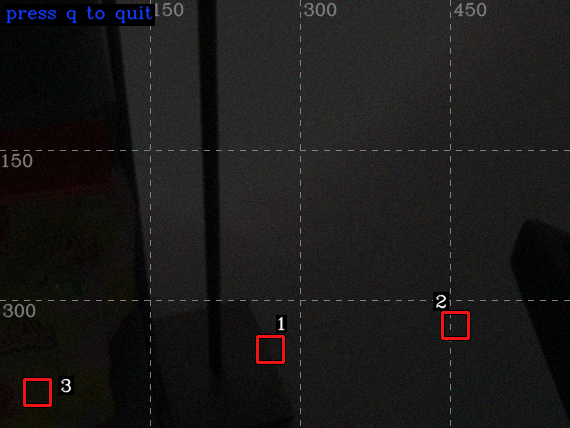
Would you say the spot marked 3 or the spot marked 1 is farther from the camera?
spot marked 1
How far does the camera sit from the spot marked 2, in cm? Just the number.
150
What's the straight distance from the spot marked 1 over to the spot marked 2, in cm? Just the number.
39
